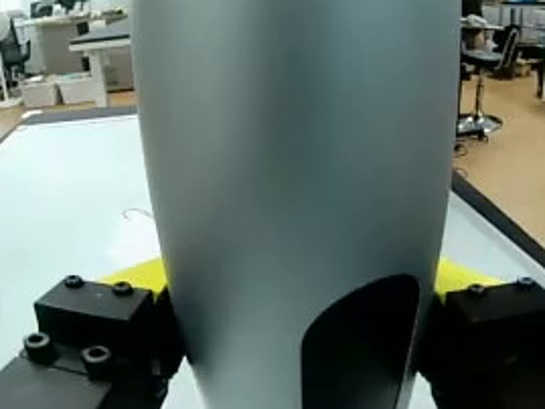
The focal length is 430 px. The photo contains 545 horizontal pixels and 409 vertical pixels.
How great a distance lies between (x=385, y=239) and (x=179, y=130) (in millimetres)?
38

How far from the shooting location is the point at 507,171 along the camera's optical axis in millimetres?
1986

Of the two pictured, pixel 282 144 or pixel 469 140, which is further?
pixel 469 140

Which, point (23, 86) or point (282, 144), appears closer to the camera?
point (282, 144)

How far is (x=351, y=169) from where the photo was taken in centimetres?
6.2

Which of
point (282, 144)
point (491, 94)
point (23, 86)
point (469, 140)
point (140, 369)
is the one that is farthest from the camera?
point (23, 86)

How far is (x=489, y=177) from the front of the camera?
6.435 ft

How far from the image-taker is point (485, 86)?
10.979 feet

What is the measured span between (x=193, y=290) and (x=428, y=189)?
4.6cm

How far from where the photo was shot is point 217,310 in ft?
0.256

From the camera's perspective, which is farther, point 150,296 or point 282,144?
point 150,296

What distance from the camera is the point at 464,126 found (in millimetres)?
2411

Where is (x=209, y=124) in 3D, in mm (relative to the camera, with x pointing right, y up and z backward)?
(-9, 11, -61)

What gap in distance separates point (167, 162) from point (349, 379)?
0.181 feet

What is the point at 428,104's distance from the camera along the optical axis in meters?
0.063

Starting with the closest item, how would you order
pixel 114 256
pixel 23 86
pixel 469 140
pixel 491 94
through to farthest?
pixel 114 256 → pixel 469 140 → pixel 491 94 → pixel 23 86

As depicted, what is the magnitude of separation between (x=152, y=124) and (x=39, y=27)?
4491 mm

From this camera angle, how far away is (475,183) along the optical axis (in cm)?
193.4

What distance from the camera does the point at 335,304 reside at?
0.072 metres

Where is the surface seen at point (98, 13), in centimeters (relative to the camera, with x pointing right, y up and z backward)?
(-178.9, 180.9, -371.6)

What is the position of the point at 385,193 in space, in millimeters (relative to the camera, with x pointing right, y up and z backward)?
(18, 1, -65)

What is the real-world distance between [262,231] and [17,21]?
557.8 centimetres

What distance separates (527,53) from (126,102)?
3.677 m
